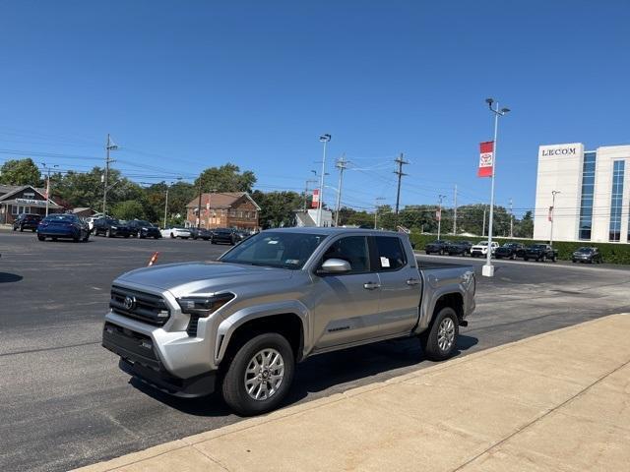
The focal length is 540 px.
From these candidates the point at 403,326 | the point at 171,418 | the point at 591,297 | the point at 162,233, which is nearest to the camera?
the point at 171,418

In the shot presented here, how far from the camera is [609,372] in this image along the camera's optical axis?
6.86 metres

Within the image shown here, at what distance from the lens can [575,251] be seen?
60188mm

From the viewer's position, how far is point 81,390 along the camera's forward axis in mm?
5332

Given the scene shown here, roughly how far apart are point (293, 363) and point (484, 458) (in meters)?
1.88

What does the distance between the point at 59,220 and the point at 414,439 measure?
3044 cm

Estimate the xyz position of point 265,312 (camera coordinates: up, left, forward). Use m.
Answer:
(-0.67, 0.44, 4.72)

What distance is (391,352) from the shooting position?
307 inches

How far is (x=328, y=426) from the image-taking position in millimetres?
4418

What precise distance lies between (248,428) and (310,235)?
7.50 feet

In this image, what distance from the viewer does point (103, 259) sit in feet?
67.9

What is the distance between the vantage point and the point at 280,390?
195 inches

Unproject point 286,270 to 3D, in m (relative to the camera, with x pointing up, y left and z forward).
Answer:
(-0.34, 0.28, 5.27)

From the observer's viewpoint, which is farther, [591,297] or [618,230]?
[618,230]

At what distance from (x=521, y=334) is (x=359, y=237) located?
522 cm

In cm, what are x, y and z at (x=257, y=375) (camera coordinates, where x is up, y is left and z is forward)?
(-124, 51, 480)

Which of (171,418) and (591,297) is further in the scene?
(591,297)

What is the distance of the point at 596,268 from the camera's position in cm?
4159

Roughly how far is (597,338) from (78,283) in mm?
11447

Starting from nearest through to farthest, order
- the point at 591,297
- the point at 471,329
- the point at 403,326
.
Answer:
the point at 403,326, the point at 471,329, the point at 591,297

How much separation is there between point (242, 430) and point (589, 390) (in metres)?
3.99

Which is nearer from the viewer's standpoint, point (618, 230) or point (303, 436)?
point (303, 436)

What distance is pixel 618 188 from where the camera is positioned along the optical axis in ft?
260
